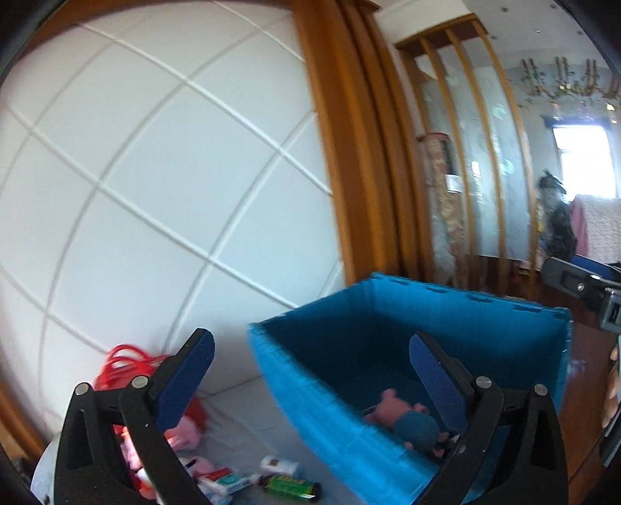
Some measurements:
<question>Which of these is closer to the viewer: point (223, 123) or point (460, 241)? Tell me briefly.</question>
<answer>From the camera's viewpoint, the closer of point (223, 123) and point (460, 241) is point (223, 123).</answer>
<question>What distance is point (267, 113) from the camera at (cm)? Tell me briefly.</question>
<answer>The estimated depth of point (267, 113) from the camera is 69.4 centimetres.</answer>
<question>How far into the scene is point (339, 299), counting from the camera (cm)? Tell me briefly.</question>
<answer>The distance from the camera to point (339, 299) is 63.1 centimetres.</answer>
<question>Judging from the image, how far is point (339, 299) from point (460, 241) (cm)? Tell me briefly.</question>
<answer>The direct distance between point (339, 299) and point (460, 241) works out to 90.1 centimetres.</answer>
<question>Point (223, 123) and point (374, 99): distance (cm)? Tell me briefly.</question>
<answer>In the real scene, point (223, 123) and point (374, 99) are separated by 60.0 centimetres, point to point.</answer>
